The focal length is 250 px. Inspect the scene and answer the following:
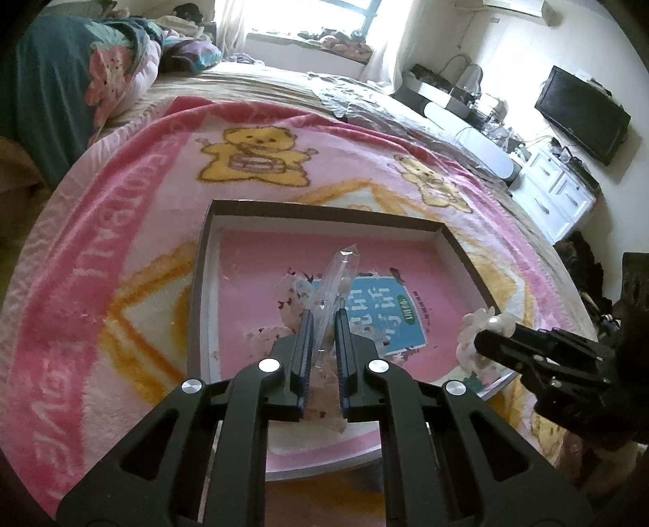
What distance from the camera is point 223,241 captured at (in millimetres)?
232

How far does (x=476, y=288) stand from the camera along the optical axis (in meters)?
0.270

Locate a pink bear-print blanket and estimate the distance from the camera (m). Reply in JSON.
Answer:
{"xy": [122, 243], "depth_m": 0.194}

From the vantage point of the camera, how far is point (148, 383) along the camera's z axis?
130mm

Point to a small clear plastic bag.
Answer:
[342, 268]

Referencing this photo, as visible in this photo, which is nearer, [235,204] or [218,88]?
[235,204]

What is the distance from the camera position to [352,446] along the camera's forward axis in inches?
5.56

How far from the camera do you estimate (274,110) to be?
479 mm

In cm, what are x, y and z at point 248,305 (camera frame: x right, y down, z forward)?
(-6.3, 3.8, 19.8)

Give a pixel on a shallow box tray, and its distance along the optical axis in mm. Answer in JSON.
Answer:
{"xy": [325, 211], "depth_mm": 265}

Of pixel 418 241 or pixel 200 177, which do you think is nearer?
pixel 200 177

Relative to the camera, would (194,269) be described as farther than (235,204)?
No

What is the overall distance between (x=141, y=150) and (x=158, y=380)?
0.343 m

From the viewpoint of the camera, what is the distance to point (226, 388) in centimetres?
7.3

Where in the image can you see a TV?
(580,114)

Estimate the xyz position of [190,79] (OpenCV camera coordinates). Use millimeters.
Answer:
(-503, -678, 662)

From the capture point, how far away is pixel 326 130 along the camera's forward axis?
1.683 ft

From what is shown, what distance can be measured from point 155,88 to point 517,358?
1004 millimetres

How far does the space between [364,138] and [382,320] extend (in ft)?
1.534

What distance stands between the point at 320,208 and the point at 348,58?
2.734 metres

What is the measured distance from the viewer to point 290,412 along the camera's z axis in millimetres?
66
